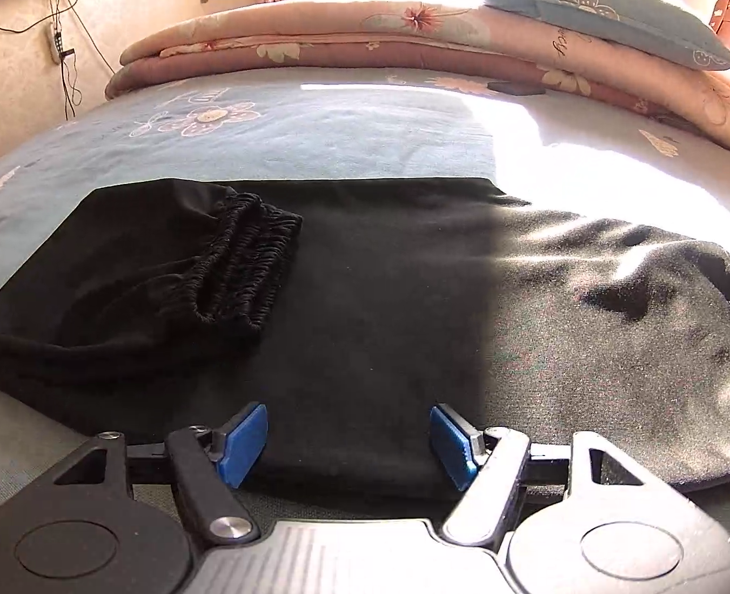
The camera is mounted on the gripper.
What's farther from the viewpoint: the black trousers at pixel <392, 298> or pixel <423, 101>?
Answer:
Pixel <423, 101>
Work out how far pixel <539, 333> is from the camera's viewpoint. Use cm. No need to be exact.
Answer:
20 cm
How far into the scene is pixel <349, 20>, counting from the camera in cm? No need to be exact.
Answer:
84 cm
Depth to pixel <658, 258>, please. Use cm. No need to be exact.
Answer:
22 cm
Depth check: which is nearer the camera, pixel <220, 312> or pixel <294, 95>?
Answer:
Pixel <220, 312>
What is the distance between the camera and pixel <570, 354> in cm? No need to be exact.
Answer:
18 cm
